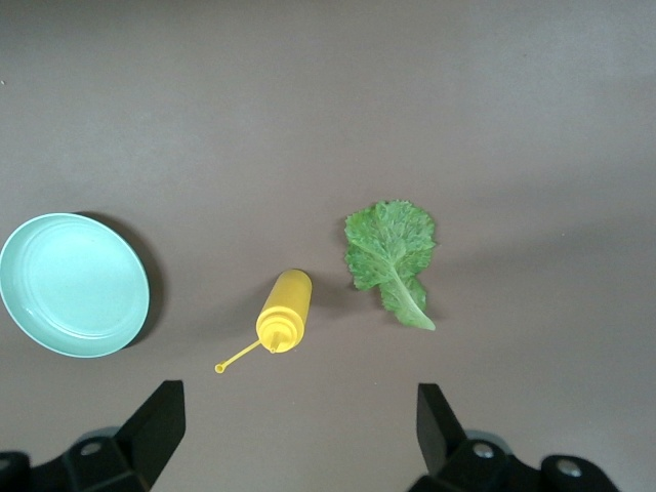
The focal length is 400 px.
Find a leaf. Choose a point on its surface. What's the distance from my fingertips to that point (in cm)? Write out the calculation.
Where the fingertips would meet: at (304, 391), depth: about 16.4 cm
Leaf: at (393, 251), depth: about 48.9 cm
Forward = object depth - fingertip depth = 48.9 - 16.4 = 32.5 cm
Right of the fingertips: about 8.8 cm
Down from the fingertips: about -5.5 cm
Straight-line distance = sqrt(forward^2 + right^2 + down^2) = sqrt(32.5^2 + 8.8^2 + (-5.5)^2) = 34.1 cm
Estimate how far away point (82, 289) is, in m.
0.53
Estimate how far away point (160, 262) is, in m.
0.53
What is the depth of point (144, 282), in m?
0.51
